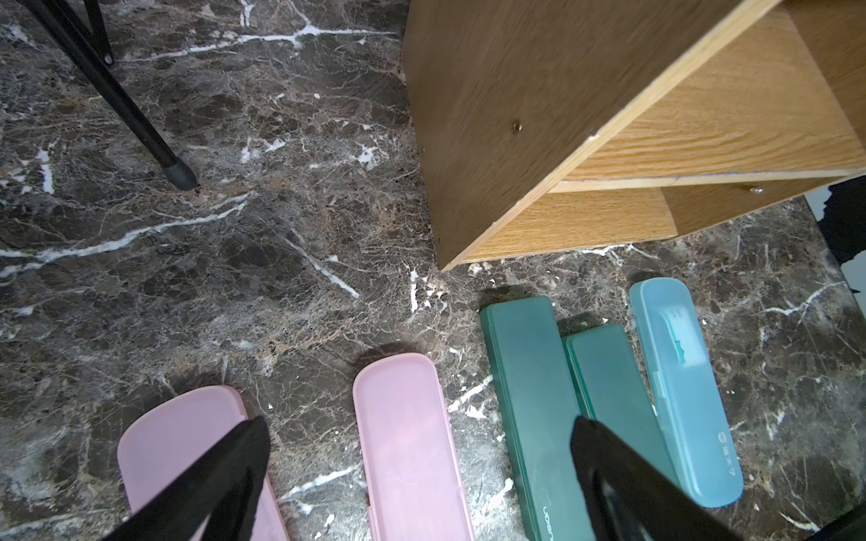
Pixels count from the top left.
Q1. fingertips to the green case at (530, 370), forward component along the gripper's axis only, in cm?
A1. Approximately 14.4 centimetres

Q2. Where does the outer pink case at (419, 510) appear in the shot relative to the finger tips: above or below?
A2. Below

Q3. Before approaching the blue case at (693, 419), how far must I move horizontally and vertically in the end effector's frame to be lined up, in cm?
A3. Right by 27.6 centimetres / down by 18.8 centimetres

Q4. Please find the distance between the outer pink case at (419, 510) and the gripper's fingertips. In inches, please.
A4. Approximately 7.5 inches

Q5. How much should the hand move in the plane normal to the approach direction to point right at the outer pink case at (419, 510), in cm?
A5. Left by 0.4 centimetres / down by 17.9 centimetres

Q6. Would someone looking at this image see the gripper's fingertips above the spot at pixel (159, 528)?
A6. Yep

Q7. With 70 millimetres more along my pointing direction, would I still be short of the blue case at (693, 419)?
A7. Yep

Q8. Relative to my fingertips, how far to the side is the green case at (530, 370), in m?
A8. Right by 0.097 metres

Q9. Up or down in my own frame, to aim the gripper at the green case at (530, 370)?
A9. Down

